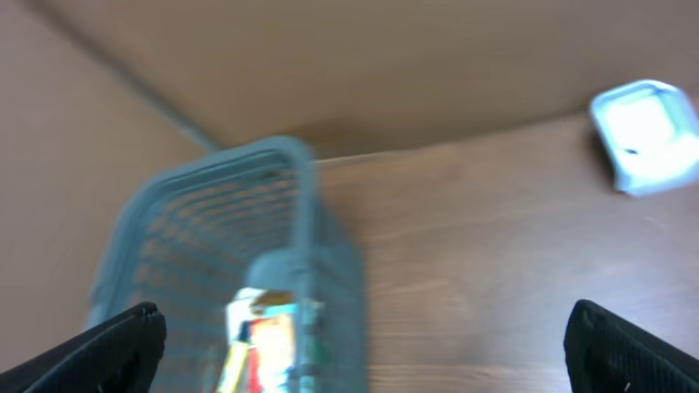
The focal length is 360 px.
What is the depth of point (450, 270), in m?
0.551
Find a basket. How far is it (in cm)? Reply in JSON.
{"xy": [226, 227], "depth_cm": 57.3}
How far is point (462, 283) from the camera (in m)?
0.534
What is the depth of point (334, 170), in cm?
73.5
